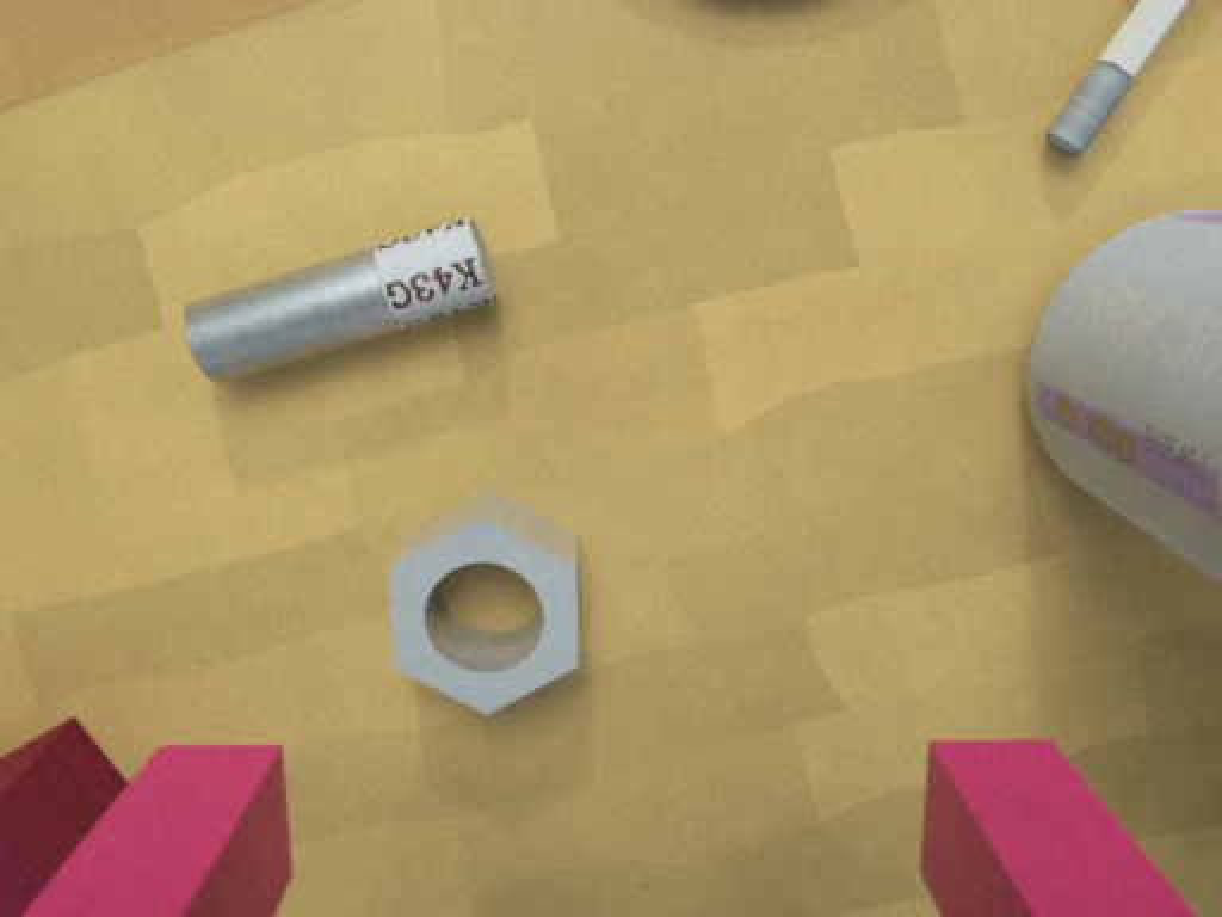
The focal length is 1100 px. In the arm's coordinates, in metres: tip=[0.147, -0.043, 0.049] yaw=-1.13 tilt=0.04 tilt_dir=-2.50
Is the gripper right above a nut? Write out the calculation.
Nut: pixel (466, 648)
Spot straight below the gripper: (601, 536)
Offset right in the image ≈ -0.025 m
Offset up in the image ≈ -0.018 m
Image right, in the arm's axes = (cos(yaw), sin(yaw)) = (cos(-1.13), sin(-1.13)) = (0.427, -0.904)
Image up, in the arm's axes = (-sin(yaw), cos(yaw)) = (0.904, 0.427)
Move = offset right × image right + offset up × image up = -0.025 × (0.427, -0.904) + (-0.018) × (0.904, 0.427) = (-0.027, 0.015) m
Target = tip + move = (0.147, -0.043) + (-0.027, 0.015) = (0.120, -0.028) m
Distance to move = √((-0.027)² + 0.015²) = 0.031 m
Lined up (within 0.02 m)? 0.031 ≥ 0.02, so no
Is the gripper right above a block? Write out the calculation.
Block: pixel (48, 808)
Spot straight below the gripper: (601, 536)
Offset right in the image ≈ -0.099 m
Offset up in the image ≈ -0.043 m
Image right, in the arm's axes = (cos(yaw), sin(yaw)) = (cos(-1.13), sin(-1.13)) = (0.427, -0.904)
Image up, in the arm's axes = (-sin(yaw), cos(yaw)) = (0.904, 0.427)
Move = offset right × image right + offset up × image up = -0.099 × (0.427, -0.904) + (-0.043) × (0.904, 0.427) = (-0.081, 0.071) m
Target = tip + move = (0.147, -0.043) + (-0.081, 0.071) = (0.066, 0.028) m
Distance to move = √((-0.081)² + 0.071²) = 0.108 m
Lined up (within 0.02 m)? 0.108 ≥ 0.02, so no
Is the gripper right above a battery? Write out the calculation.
Battery: pixel (340, 302)
Spot straight below the gripper: (601, 536)
Offset right in the image ≈ -0.042 m
Offset up in the image ≈ 0.045 m
Image right, in the arm's axes = (cos(yaw), sin(yaw)) = (cos(-1.13), sin(-1.13)) = (0.427, -0.904)
Image up, in the arm's axes = (-sin(yaw), cos(yaw)) = (0.904, 0.427)
Move = offset right × image right + offset up × image up = -0.042 × (0.427, -0.904) + 0.045 × (0.904, 0.427) = (0.023, 0.057) m
Target = tip + move = (0.147, -0.043) + (0.023, 0.057) = (0.170, 0.014) m
Distance to move = √(0.023² + 0.057²) = 0.061 m
Lined up (within 0.02 m)? 0.061 ≥ 0.02, so no
